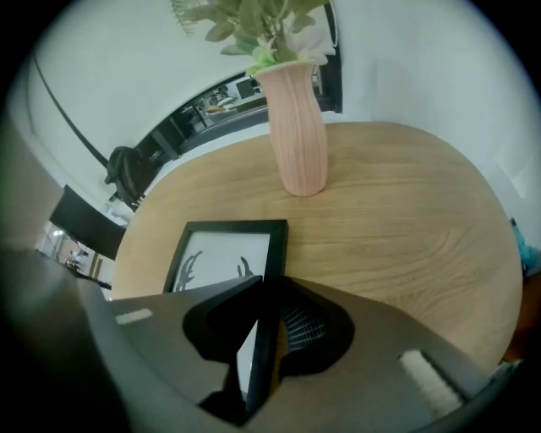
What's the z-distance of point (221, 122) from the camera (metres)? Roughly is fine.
0.62 metres
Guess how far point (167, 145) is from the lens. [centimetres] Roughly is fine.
57 centimetres
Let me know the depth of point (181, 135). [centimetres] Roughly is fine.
65 centimetres
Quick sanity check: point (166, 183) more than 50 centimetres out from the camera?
No
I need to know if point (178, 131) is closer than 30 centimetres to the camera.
No
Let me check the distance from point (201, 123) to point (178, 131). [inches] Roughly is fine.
6 inches
